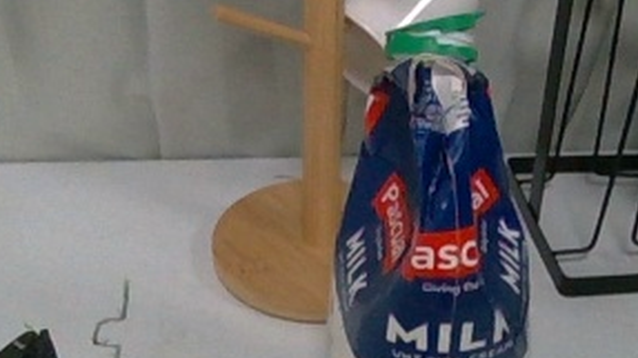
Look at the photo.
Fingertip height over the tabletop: 258 mm
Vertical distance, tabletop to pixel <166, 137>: 24 mm
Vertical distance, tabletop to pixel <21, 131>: 30 mm
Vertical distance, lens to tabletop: 330 mm
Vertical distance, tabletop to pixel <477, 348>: 130 mm
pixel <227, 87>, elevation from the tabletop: 65 mm
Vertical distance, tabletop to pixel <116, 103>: 52 mm
